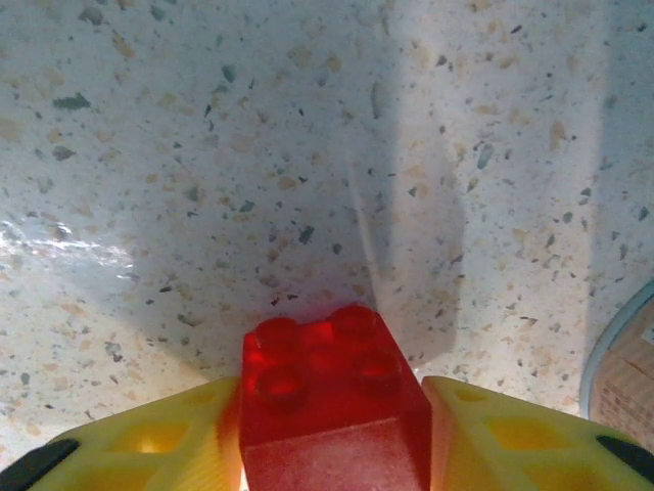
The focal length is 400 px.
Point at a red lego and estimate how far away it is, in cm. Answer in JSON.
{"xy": [337, 409], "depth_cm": 7.1}
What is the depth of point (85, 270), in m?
0.079
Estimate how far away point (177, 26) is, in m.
0.067
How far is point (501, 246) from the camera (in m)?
0.093
